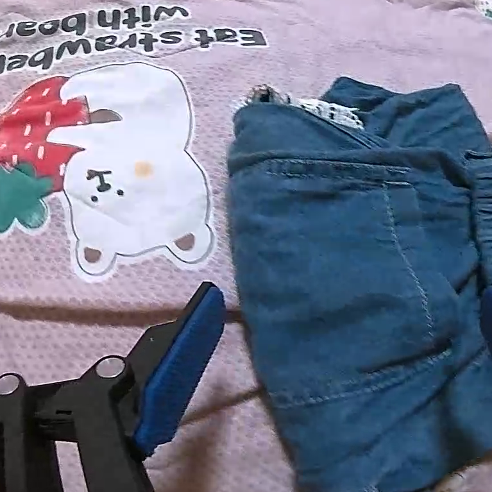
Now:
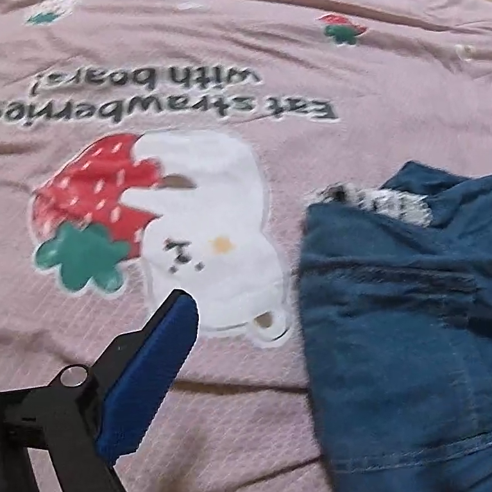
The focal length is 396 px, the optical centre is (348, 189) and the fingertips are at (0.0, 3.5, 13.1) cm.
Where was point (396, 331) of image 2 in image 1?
[332, 234]
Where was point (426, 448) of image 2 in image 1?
[375, 371]
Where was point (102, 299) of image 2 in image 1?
[27, 236]
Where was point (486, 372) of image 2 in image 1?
[436, 274]
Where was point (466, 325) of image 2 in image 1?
[409, 222]
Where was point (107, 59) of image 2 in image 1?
[38, 12]
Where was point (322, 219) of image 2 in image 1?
[249, 119]
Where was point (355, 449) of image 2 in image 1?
[294, 379]
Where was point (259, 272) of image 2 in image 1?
[180, 193]
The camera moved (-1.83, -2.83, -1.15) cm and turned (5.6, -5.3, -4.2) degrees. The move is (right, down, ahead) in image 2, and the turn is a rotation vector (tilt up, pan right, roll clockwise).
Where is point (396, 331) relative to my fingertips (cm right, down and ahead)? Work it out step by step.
Match in image 1: (332, 234)
Lens distortion: too large to triangulate
Depth by eye: about 17.1 cm
Right of the camera: about 2.2 cm
Down from the camera: about 6.5 cm
Offset = (right, down, depth) - fingertips = (2.2, 6.5, 17.1) - (0.0, 3.5, 13.1) = (2.2, 3.0, 4.0) cm
Is that point where the fingertips would close? no
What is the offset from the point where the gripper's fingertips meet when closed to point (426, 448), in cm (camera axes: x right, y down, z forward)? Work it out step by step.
Match in image 1: (375, 371)
Lens distortion: too large to triangulate
Depth by eye: about 13.8 cm
Right of the camera: about 3.3 cm
Down from the camera: about 10.9 cm
Offset = (right, down, depth) - fingertips = (3.3, 10.9, 13.8) - (0.0, 3.5, 13.1) = (3.3, 7.4, 0.7) cm
Is that point where the fingertips would close? no
